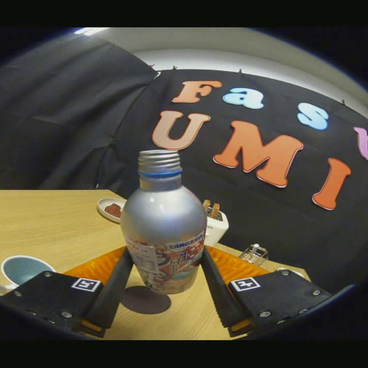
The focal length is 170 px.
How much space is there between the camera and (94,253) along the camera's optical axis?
0.31 metres

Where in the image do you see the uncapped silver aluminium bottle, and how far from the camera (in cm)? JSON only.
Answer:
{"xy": [164, 224], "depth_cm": 9.7}

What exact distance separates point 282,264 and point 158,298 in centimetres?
65.8

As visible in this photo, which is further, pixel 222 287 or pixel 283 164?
pixel 283 164

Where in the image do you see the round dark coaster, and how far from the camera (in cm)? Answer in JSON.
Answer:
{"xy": [144, 299], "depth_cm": 23.1}

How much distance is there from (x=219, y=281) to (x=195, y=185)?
70.2 centimetres

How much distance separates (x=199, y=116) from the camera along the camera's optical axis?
0.77 m

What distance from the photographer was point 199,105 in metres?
0.77

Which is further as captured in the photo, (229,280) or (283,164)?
(283,164)

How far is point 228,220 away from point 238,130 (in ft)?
1.54

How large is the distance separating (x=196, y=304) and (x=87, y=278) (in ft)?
0.98

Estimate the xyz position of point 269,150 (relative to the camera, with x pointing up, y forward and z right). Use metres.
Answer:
(0.165, 0.650, 0.376)

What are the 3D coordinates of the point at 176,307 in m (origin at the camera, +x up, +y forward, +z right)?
(-0.271, 0.237, -0.004)

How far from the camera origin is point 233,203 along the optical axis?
0.72m

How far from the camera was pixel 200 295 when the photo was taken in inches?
11.55

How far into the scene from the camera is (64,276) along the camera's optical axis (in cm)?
6.5

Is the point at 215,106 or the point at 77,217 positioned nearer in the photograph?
the point at 77,217

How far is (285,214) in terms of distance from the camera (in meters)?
0.62

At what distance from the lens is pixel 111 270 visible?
3.71 inches
